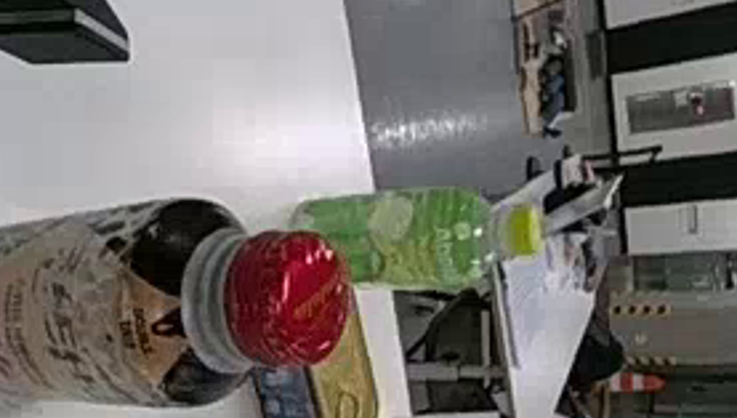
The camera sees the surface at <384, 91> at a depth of 264 cm.
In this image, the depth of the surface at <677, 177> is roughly 678 cm.
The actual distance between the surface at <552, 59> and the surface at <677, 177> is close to 300 cm.
